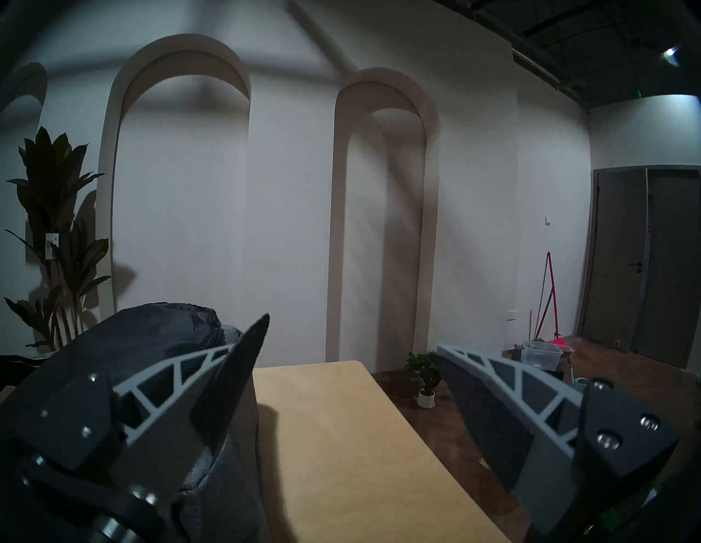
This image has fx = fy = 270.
Query: Compute the depth of the bag at (132, 340) in camera coordinates. Tell me briefly.
Result: Depth: 0.22 m.
Query: How much distance separates the camera from pixel (552, 62)? Tell me briefly.
Result: Close to 2.23 m.
Query: pixel (112, 249) further than 3 m from cam
Reply YES or NO.
Result: NO
Query: I want to know how far pixel (295, 295) is from the camera. Tell me briefly.
Result: It's roughly 1.60 m from the lens.
Query: How far back from the lens is pixel (247, 315)? Tell me briefly.
Result: Depth: 1.52 m.
Query: closest to cam between pixel (496, 290) and pixel (202, 311)? Tell me briefly.
Result: The nearer one is pixel (202, 311).
Query: Guess how far pixel (373, 295) is from the lens. Tell me briefly.
Result: It's 1.97 m away.
